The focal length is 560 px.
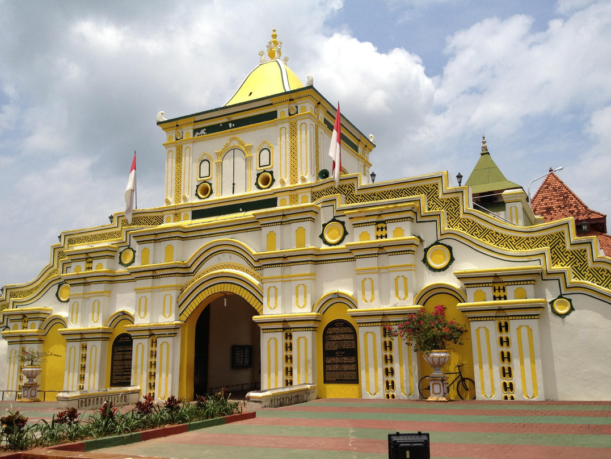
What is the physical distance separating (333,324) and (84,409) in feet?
24.4

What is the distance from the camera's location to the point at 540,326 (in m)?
14.2

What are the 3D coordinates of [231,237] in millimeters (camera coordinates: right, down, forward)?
(-2522, 280, 18986)

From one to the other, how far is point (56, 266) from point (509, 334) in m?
17.8

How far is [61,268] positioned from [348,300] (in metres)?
12.5

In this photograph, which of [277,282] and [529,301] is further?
[277,282]

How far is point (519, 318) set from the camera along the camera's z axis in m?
14.2

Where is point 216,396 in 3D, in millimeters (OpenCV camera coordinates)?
(-1989, 3741, 12478)

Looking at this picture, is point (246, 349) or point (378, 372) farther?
point (246, 349)

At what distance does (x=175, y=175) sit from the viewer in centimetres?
2136

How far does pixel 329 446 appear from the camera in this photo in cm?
855

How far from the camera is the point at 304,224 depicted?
17688mm

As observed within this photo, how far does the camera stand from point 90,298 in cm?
2066

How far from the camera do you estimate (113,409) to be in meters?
10.3

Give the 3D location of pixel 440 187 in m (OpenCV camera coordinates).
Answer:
(4.01, -1.24, 16.47)

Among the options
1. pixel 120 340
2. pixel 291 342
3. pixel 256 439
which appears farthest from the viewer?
pixel 120 340

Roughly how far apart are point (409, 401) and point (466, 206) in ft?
18.7

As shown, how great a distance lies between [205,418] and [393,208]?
8.11 metres

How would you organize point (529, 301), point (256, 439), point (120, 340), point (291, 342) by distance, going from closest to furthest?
1. point (256, 439)
2. point (529, 301)
3. point (291, 342)
4. point (120, 340)

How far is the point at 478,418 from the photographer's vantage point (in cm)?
1111

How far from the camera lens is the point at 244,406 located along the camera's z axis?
13.7 meters

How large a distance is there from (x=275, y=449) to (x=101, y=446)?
9.25ft
